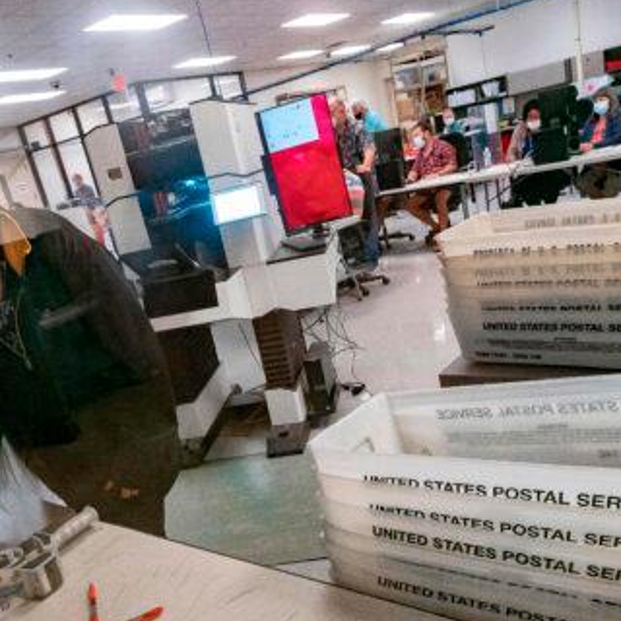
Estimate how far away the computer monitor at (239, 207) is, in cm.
279.1
